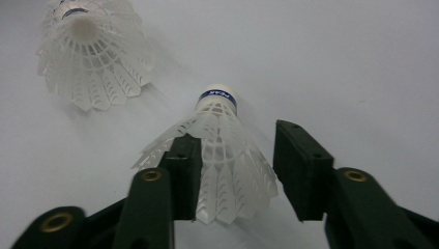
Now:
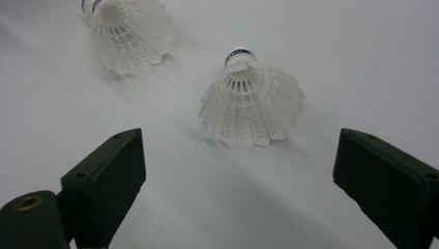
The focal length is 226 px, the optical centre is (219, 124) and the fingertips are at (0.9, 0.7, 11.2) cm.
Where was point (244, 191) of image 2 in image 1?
out of view
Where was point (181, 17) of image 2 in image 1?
[173, 35]
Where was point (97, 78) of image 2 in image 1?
[59, 108]
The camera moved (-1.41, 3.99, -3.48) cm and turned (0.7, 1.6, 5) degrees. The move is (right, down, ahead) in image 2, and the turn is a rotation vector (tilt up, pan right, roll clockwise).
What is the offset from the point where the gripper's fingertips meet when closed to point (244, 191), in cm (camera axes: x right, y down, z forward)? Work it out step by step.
In image 1: out of view, so can't triangulate
Depth by eye ≈ 14.3 cm
Right of the camera = (x - centre x) · depth / focal length = (244 - 219) · 14.3 / 226 = 1.6 cm
Down from the camera = (y - centre y) · depth / focal length = (191 - 124) · 14.3 / 226 = 4.2 cm
Offset = (right, down, depth) - fingertips = (1.6, 4.2, 14.3) - (0.9, 0.7, 11.2) = (0.7, 3.5, 3.1) cm
Between the fingers? no
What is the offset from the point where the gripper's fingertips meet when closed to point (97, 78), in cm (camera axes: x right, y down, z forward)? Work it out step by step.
In image 1: (59, 108)
Lens distortion: small
Corrected for the turn = (59, 108) rotated by (-0.7, -1.6, -5) degrees = (49, 125)
Shift in x = 49 - 97 = -48 px
Pixels from centre = 49 - 219 = -170 px
Depth = (focal length · move right - pixels from centre · move ahead) / shift = (226 · (-1.41) - (-170) · (-3.48)) / (-48) = (-318.66 - 591.6) / (-48) = -910.26 / (-48) = 19.0 cm
Right of the camera = (x - centre x) · depth / focal length = (97 - 219) · 19.0 / 226 = -10.3 cm
Down from the camera = (y - centre y) · depth / focal length = (78 - 124) · 19.0 / 226 = -3.9 cm
Offset = (right, down, depth) - fingertips = (-10.3, -3.9, 19.0) - (0.9, 0.7, 11.2) = (-11.2, -4.6, 7.8) cm
Between the fingers? no
